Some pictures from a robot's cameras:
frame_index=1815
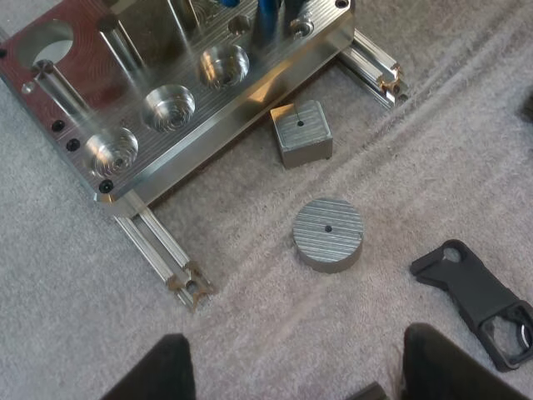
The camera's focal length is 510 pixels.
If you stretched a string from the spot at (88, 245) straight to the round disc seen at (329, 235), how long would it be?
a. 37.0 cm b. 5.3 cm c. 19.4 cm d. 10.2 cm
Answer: c
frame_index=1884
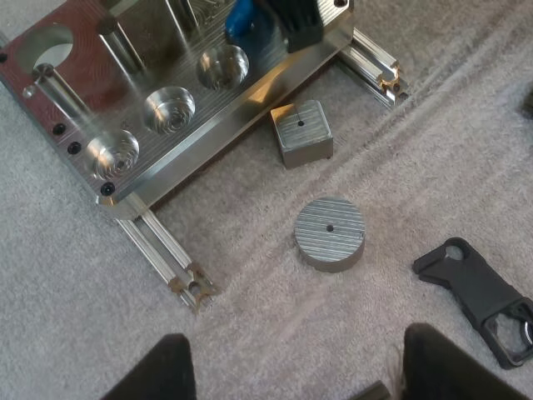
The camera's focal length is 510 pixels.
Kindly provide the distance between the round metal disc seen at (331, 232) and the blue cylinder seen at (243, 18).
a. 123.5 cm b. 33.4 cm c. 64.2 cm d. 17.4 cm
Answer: d
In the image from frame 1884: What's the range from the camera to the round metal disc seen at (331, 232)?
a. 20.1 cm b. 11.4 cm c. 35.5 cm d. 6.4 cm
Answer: c
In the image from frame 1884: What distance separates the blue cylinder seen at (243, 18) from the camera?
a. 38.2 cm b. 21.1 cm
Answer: a
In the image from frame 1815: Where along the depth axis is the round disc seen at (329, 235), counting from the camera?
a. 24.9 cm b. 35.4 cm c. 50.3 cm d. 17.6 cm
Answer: b
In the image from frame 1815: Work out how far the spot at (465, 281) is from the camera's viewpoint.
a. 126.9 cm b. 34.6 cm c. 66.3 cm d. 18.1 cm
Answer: b
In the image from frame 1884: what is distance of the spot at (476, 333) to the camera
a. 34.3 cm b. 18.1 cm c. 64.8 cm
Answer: a
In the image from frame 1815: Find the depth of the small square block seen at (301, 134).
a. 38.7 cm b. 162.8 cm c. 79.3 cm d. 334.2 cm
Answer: a
